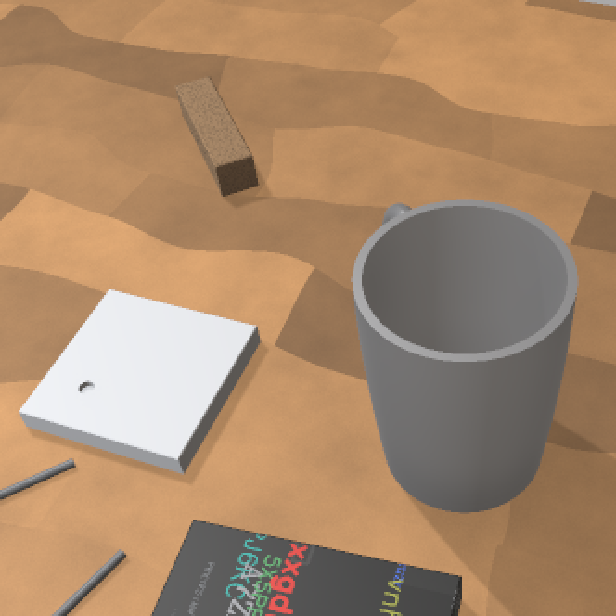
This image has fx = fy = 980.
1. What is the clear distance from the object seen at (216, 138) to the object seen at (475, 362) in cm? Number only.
14.0
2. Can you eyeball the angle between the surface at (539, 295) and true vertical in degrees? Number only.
2
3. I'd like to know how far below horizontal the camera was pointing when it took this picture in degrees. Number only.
47
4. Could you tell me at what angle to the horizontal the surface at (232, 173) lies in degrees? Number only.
89
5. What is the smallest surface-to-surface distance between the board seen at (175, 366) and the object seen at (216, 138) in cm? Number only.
9.3
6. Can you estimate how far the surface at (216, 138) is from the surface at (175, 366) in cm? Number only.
16.0
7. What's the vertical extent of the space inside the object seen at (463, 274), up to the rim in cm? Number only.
10.3
